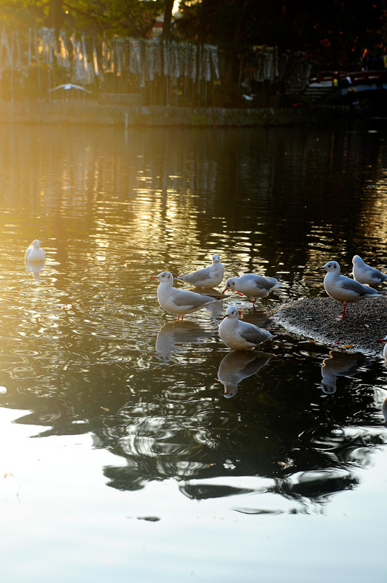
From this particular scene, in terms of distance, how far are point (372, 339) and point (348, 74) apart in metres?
67.4

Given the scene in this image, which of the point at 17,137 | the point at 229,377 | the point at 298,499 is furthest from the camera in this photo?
the point at 17,137

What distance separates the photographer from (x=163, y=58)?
51.2 metres

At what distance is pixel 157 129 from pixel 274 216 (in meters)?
31.1

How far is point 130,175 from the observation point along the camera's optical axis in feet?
87.1

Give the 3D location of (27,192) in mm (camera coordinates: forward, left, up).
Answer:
(21547, 4911, 2919)

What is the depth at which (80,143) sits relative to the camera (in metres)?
36.7

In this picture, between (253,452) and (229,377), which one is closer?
(253,452)

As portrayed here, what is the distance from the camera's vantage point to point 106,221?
17.6 m

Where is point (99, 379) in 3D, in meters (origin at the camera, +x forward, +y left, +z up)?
(7.86, 1.01, -0.95)

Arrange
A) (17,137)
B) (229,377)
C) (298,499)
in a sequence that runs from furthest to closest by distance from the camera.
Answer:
(17,137)
(229,377)
(298,499)

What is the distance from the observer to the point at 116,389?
7.60 meters

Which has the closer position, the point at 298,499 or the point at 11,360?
the point at 298,499

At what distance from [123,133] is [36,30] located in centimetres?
1061

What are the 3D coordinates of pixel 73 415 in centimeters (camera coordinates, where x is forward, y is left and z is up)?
(695, 114, -118)

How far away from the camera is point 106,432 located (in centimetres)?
661

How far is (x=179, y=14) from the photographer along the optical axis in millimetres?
64312

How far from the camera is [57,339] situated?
9.13 meters

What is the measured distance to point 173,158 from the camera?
106ft

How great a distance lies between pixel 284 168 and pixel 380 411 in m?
24.4

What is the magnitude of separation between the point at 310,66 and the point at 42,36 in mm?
25669

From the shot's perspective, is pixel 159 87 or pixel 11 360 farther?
pixel 159 87

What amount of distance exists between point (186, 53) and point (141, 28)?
37.4ft
